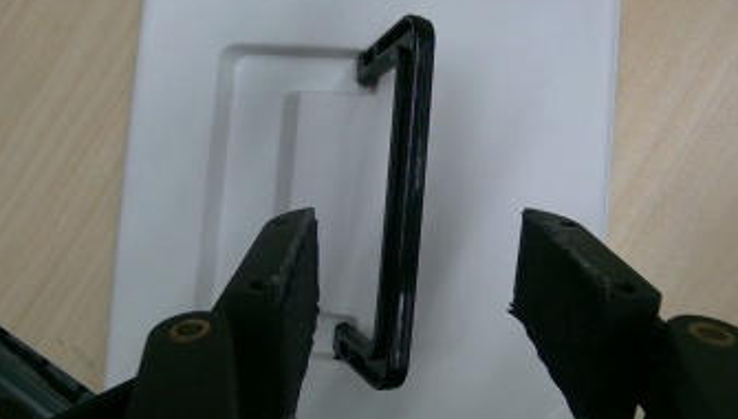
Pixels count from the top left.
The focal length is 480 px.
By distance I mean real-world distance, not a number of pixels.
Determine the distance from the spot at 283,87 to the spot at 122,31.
3.4 inches

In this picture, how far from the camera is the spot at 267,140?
7.0 inches

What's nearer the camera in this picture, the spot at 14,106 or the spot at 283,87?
the spot at 283,87

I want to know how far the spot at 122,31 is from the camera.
8.2 inches

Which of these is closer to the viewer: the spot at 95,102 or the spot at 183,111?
the spot at 183,111

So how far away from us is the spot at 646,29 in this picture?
7.4 inches

